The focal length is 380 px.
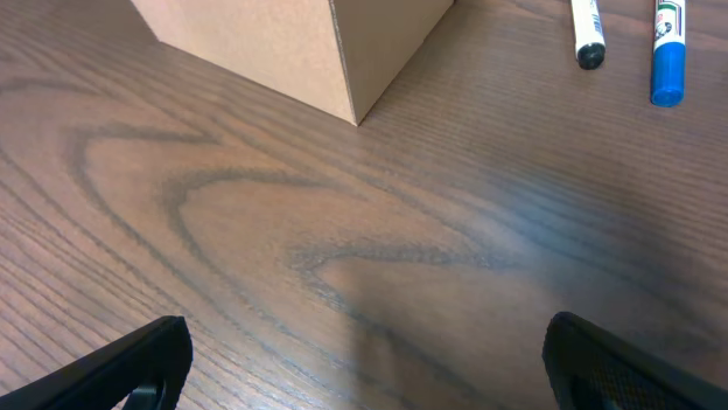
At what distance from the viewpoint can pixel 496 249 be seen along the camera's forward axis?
7.51 inches

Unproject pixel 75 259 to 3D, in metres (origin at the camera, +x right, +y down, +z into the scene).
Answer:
(-0.166, 0.032, 0.215)

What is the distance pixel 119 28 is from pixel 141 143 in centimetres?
13.8

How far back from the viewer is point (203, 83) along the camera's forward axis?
0.893 feet

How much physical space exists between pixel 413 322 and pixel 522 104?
14.8 centimetres

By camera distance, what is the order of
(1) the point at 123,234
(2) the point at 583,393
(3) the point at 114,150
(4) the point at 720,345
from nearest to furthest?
(2) the point at 583,393 < (4) the point at 720,345 < (1) the point at 123,234 < (3) the point at 114,150

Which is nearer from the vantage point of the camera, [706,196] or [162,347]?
[162,347]

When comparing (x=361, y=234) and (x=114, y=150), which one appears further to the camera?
(x=114, y=150)

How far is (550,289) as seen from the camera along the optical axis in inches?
7.03

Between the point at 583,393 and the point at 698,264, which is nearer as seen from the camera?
the point at 583,393

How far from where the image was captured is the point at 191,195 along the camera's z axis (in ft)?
0.743

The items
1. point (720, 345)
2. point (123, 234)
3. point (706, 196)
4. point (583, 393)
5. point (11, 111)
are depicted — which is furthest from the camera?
point (11, 111)

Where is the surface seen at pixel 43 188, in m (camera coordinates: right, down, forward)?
(-0.208, -0.011, 0.243)

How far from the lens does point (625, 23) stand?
10.00 inches

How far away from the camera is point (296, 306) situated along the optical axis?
0.618 feet

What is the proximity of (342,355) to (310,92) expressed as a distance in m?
0.152

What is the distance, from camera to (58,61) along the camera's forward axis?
30.4 cm

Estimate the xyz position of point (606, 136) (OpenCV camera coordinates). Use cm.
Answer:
(13.8, -3.9, 21.4)

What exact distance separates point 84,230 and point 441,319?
0.212m

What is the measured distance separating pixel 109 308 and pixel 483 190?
210mm

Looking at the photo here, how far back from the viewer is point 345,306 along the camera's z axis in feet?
0.609

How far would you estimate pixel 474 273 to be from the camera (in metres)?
0.186

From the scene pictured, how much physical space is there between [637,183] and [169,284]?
25.4cm
